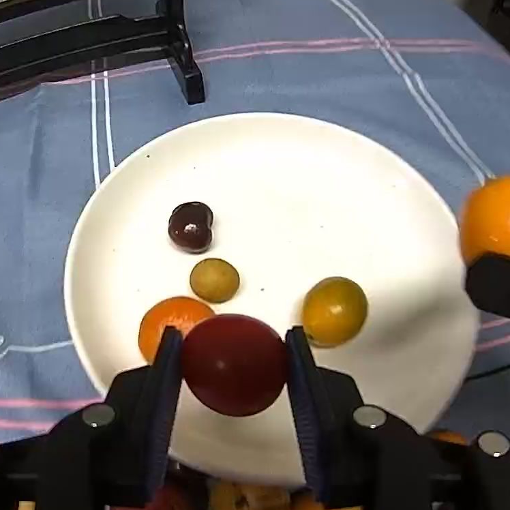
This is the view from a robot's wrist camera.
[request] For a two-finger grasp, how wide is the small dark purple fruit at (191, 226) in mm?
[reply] 27 millimetres.
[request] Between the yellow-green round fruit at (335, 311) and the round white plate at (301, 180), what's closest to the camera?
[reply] The yellow-green round fruit.
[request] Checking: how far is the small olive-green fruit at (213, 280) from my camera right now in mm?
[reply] 238 millimetres.
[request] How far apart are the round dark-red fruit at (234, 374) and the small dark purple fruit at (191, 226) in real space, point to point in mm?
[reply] 159 millimetres.
